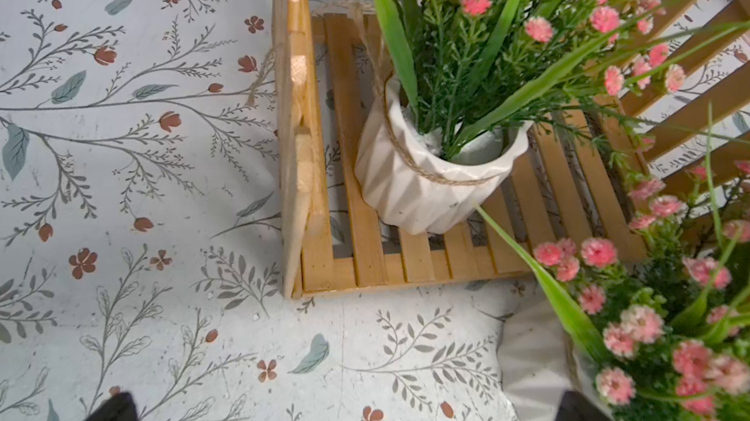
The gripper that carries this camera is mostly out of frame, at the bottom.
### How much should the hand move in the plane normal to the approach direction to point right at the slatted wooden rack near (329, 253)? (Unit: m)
0.01 meters to the left, 0.08 meters down

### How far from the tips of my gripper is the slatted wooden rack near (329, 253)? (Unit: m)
About 0.17 meters

